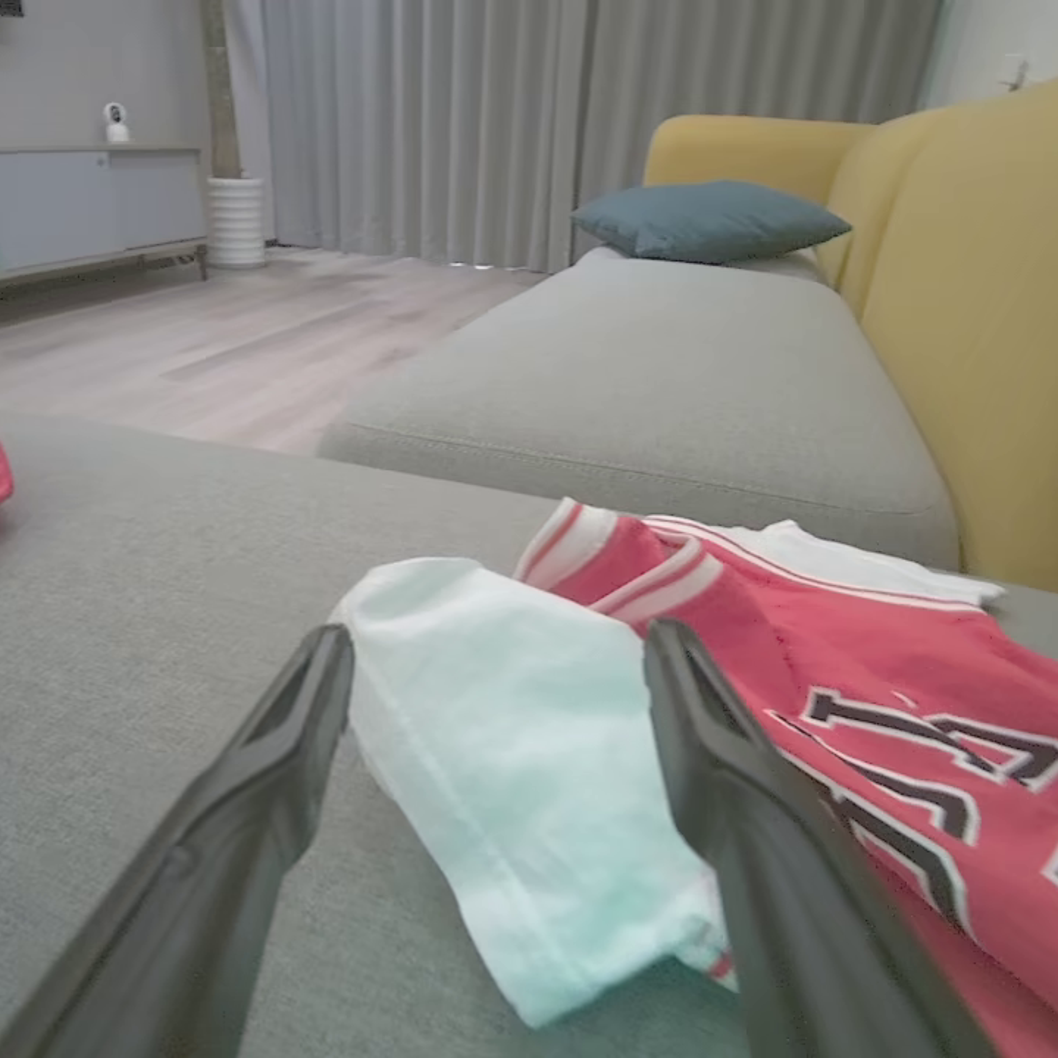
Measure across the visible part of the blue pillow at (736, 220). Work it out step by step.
True span ≈ 52.2 cm
Endpoints: (589, 232), (832, 213)
Span in pixels = sqrt((832 - 589)^2 + (232 - 213)^2) = 244 px
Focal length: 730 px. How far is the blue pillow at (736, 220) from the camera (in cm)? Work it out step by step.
Distance = focal length * true span / span in pixels = 730 * 52.2 / 244 = 156.2 cm
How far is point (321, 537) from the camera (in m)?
0.355
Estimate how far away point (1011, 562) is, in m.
0.522
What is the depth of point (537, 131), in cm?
330.7
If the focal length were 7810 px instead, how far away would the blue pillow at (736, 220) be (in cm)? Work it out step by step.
Distance = focal length * true span / span in pixels = 7810 * 52.2 / 244 = 1670.8 cm
